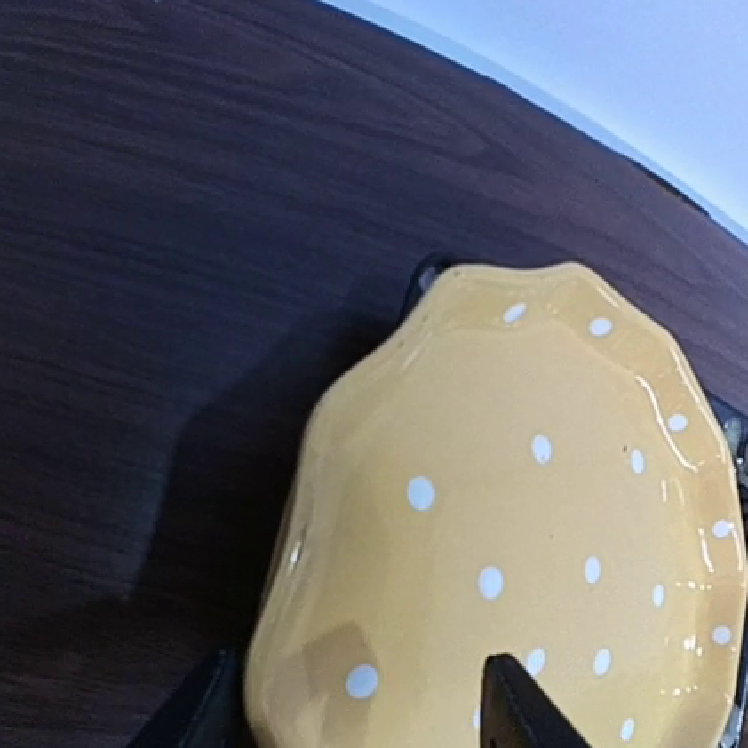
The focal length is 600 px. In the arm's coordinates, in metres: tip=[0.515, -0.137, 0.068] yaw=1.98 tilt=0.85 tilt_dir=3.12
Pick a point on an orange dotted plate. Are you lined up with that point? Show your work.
Orange dotted plate: at (517, 498)
Where the gripper would land if it went straight down: (300, 659)
Gap right in the image ≈ 0.063 m
Gap up in the image ≈ 0.039 m
Image right, in the arm's axes = (cos(yaw), sin(yaw)) = (cos(1.98), sin(1.98)) = (-0.398, 0.917)
Image up, in the arm's axes = (-sin(yaw), cos(yaw)) = (-0.917, -0.398)
Move = gap right · image right + gap up · image up = 0.063 · (-0.398, 0.917) + 0.039 · (-0.917, -0.398) = (-0.061, 0.042) m
New position = tip + move = (0.515, -0.137) + (-0.061, 0.042) = (0.454, -0.095) m
Distance to move = √((-0.061)² + 0.042²) = 0.074 m
Lined up (within 0.02 m)? 0.074 ≥ 0.02, so no
